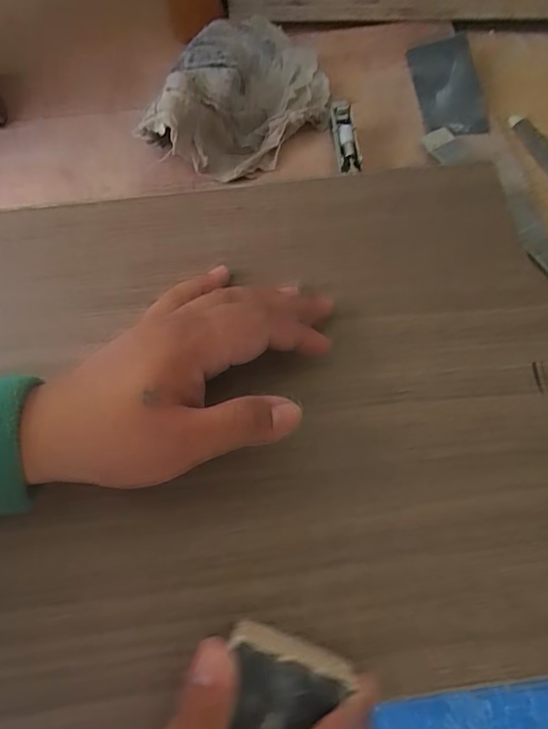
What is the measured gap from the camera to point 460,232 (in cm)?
34.5

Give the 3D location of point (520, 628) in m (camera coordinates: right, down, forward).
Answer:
(0.123, 0.133, 0.257)

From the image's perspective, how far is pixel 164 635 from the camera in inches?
9.99

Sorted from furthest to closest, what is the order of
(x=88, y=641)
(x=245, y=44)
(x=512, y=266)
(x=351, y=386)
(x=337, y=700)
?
1. (x=245, y=44)
2. (x=512, y=266)
3. (x=351, y=386)
4. (x=88, y=641)
5. (x=337, y=700)

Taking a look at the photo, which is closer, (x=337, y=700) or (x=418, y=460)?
(x=337, y=700)

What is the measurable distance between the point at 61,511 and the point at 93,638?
2.62 inches

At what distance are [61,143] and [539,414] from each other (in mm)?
403

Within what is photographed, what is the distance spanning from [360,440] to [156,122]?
254 millimetres

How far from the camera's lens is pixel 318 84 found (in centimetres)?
42.9

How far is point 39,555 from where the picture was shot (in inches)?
10.56

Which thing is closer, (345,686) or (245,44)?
(345,686)

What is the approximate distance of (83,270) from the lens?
331mm

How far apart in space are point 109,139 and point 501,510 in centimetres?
38.8

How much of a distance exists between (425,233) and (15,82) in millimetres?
372

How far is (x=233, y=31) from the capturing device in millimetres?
437

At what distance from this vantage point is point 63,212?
13.71 inches

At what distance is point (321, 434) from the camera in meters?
0.290

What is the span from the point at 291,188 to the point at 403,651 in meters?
0.287

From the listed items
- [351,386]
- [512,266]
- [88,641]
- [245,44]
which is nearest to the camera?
[88,641]

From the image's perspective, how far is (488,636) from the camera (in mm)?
256

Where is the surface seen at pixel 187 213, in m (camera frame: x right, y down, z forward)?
(-0.059, -0.103, 0.349)

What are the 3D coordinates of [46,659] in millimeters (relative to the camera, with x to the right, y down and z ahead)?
(-110, 142, 247)

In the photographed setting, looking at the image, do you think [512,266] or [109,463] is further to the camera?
[512,266]
